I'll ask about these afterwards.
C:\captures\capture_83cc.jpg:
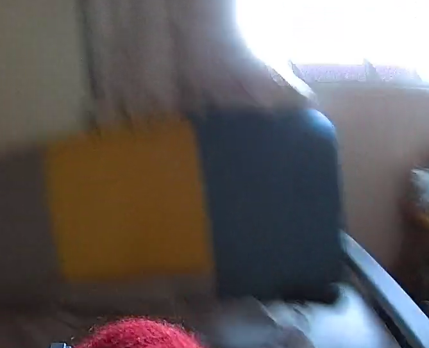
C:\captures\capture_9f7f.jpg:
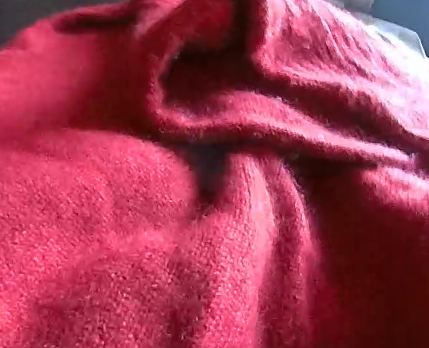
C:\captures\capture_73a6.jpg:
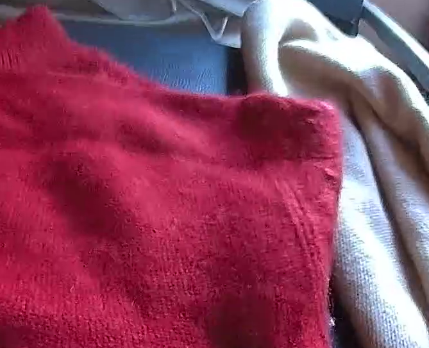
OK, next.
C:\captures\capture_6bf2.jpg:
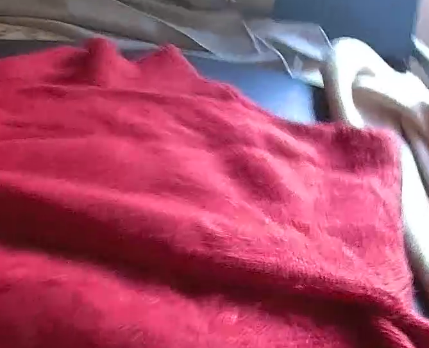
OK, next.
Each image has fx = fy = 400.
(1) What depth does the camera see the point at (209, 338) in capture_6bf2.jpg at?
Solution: Seen from the camera, the point at (209, 338) in capture_6bf2.jpg lies at a depth of 5.7 inches.
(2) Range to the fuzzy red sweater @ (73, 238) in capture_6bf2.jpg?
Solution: The distance from the camera to the fuzzy red sweater @ (73, 238) in capture_6bf2.jpg is 6.5 inches.
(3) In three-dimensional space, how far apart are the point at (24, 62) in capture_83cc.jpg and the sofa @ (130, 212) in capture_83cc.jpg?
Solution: Measured point to point, the point at (24, 62) in capture_83cc.jpg and the sofa @ (130, 212) in capture_83cc.jpg are 20.4 inches apart.
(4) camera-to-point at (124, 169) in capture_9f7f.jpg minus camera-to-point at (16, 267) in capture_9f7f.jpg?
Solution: Along the optical axis, the point at (124, 169) in capture_9f7f.jpg is offset behind the point at (16, 267) in capture_9f7f.jpg by 1.3 inches.
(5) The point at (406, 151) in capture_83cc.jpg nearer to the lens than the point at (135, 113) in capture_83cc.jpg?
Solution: No
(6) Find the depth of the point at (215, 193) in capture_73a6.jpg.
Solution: Seen from the camera, the point at (215, 193) in capture_73a6.jpg lies at a depth of 5.9 inches.
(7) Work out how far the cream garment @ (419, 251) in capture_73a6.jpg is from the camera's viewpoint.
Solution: The cream garment @ (419, 251) in capture_73a6.jpg has a depth from the camera of 6.7 inches.
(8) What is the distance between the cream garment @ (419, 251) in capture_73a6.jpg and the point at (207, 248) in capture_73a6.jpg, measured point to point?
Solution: Measured in 3D, the distance from the cream garment @ (419, 251) in capture_73a6.jpg to the point at (207, 248) in capture_73a6.jpg is 4.4 inches.
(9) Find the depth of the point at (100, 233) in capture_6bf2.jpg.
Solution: The distance between the lens and the point at (100, 233) in capture_6bf2.jpg is 6.5 inches.
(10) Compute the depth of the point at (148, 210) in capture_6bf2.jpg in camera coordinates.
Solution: The range from the camera to the point at (148, 210) in capture_6bf2.jpg is 6.9 inches.
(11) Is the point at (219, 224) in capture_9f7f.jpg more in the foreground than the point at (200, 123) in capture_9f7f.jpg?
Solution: Yes
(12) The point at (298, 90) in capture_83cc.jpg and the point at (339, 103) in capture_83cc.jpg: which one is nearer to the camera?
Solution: The point at (298, 90) in capture_83cc.jpg and the point at (339, 103) in capture_83cc.jpg differ in depth, and the closer of them is the point at (298, 90) in capture_83cc.jpg.
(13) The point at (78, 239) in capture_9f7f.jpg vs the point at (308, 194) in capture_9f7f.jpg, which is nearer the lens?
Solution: Between the point at (308, 194) in capture_9f7f.jpg and the point at (78, 239) in capture_9f7f.jpg, the nearer to the camera turns out to be the point at (78, 239) in capture_9f7f.jpg.
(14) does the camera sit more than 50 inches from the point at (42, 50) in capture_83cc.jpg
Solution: No
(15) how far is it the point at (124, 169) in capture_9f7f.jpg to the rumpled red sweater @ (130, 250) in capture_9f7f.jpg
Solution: The actual distance between the point at (124, 169) in capture_9f7f.jpg and the rumpled red sweater @ (130, 250) in capture_9f7f.jpg is close to 1.2 inches.
